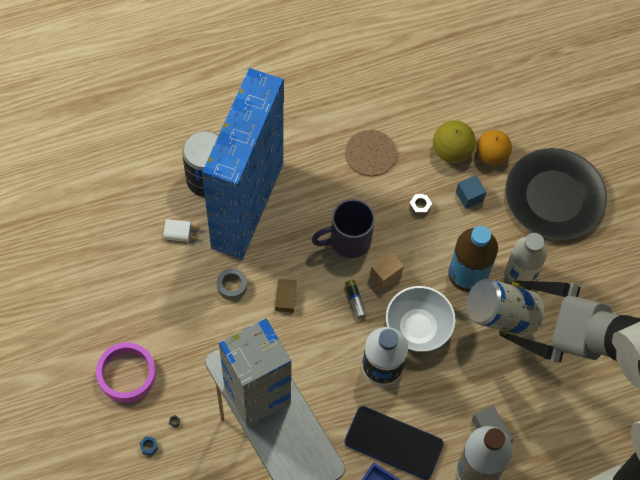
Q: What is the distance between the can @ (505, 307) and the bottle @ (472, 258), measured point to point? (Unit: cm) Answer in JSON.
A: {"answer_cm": 10}
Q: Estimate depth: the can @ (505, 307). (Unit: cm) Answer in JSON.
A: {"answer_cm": 206}
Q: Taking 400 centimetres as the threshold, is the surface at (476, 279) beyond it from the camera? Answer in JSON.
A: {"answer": false}
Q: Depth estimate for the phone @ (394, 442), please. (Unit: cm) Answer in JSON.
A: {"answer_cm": 210}
